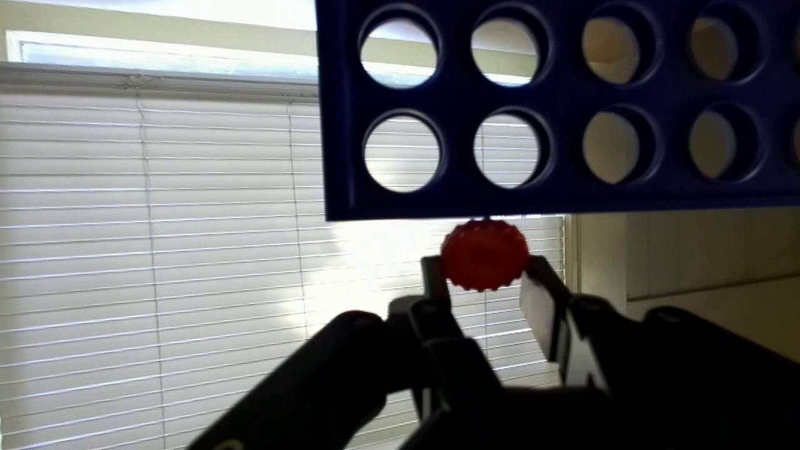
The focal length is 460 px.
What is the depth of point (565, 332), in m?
0.13
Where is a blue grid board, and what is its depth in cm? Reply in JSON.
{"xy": [457, 99], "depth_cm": 13.9}
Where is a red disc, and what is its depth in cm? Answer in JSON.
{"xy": [484, 247], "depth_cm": 15.5}
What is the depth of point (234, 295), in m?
0.67
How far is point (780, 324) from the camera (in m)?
1.02
